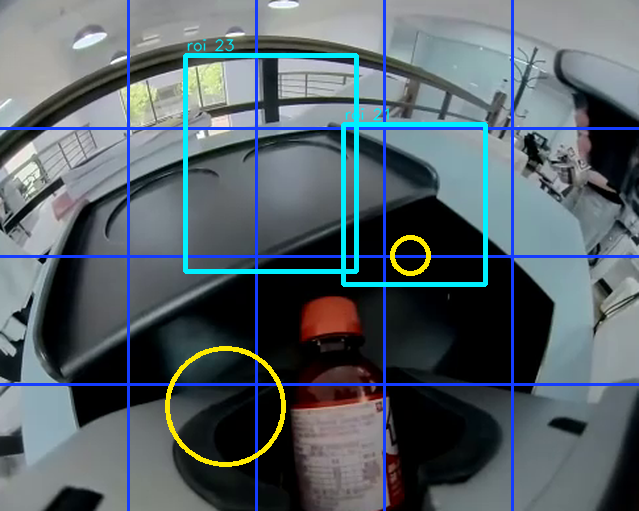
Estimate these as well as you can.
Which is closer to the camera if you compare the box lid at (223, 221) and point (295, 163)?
the box lid at (223, 221)
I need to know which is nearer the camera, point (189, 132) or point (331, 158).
point (331, 158)
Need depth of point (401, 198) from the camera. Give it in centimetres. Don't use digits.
twelve centimetres
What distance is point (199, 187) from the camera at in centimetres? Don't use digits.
twelve centimetres
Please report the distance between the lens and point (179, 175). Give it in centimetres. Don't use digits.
fourteen centimetres
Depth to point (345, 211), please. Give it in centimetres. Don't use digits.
eleven centimetres
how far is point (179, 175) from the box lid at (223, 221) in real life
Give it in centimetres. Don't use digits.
eight centimetres
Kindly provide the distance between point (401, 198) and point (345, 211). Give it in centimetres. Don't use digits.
four centimetres
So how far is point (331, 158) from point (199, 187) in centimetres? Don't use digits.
ten centimetres
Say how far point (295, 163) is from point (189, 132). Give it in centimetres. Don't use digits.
thirty-two centimetres
